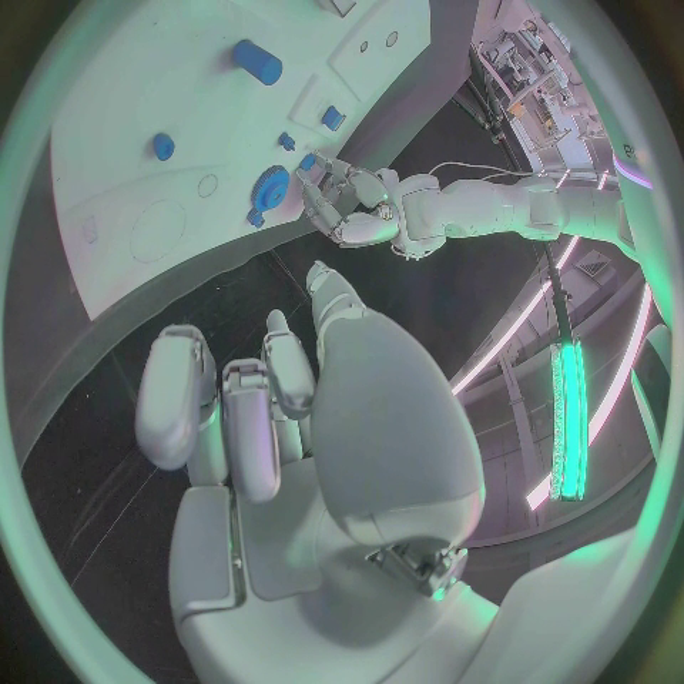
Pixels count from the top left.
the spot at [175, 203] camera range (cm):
13.0
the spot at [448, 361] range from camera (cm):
116.2
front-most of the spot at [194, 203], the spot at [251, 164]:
spot at [194, 203]
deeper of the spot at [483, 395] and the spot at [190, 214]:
spot at [483, 395]
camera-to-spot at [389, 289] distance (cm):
104.3
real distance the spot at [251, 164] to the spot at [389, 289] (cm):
95.4
